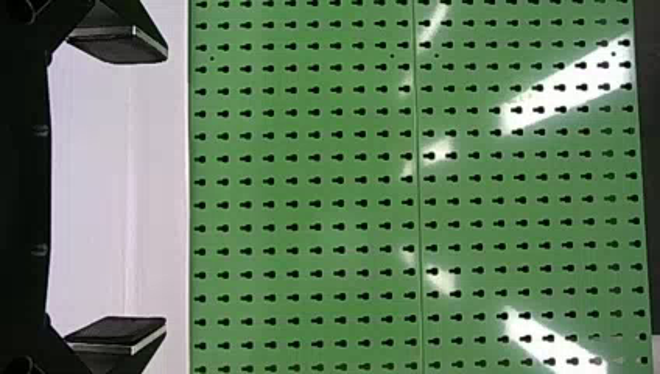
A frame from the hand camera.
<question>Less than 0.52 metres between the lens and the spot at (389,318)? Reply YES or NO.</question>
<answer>NO</answer>
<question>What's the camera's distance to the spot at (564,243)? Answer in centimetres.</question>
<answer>~69.9 centimetres</answer>
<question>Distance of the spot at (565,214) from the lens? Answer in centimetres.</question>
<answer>~69.9 centimetres</answer>
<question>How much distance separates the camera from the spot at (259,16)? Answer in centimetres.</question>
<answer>~74.6 centimetres</answer>
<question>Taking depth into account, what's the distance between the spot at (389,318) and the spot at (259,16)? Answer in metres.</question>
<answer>~0.715 metres</answer>
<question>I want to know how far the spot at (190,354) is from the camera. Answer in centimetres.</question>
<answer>~68.8 centimetres</answer>
